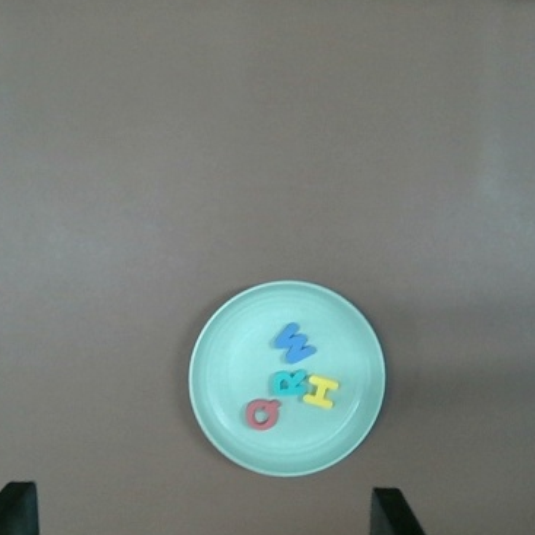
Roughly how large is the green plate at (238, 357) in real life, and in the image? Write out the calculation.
Physical size ≈ 19.7 cm
Edges: (190, 379), (384, 379)
Size in the image = 384 - 190 = 194 px
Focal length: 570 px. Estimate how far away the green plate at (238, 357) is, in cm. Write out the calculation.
Depth = focal length × physical size / size in the image = 570 × 19.7 / 194 = 57.9 cm
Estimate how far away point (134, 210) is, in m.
0.588
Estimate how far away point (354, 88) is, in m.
0.591
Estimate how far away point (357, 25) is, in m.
0.589
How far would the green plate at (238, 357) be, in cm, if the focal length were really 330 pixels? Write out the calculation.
Depth = focal length × physical size / size in the image = 330 × 19.7 / 194 = 33.5 cm
